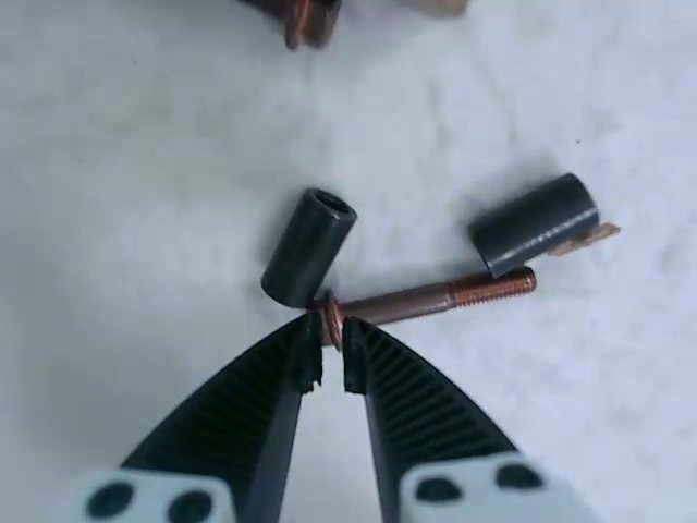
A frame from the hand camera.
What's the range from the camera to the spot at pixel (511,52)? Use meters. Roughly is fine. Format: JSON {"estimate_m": 0.14}
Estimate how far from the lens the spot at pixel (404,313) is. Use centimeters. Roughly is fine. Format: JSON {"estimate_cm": 16}
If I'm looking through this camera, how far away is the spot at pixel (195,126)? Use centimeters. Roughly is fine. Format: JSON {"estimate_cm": 15}
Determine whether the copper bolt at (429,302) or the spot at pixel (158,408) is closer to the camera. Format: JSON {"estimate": "copper bolt at (429,302)"}
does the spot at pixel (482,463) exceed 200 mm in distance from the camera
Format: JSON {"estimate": false}
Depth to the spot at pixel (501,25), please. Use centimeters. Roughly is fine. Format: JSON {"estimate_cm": 13}
